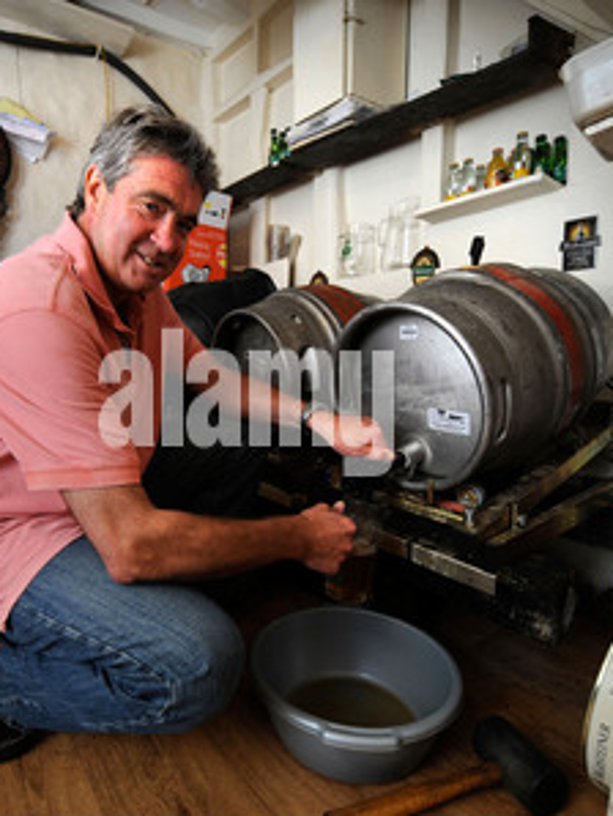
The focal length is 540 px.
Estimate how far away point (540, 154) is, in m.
1.962
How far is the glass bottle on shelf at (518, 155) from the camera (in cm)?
197.9
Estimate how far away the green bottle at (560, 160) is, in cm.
193.6
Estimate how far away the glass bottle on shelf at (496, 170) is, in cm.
205.9
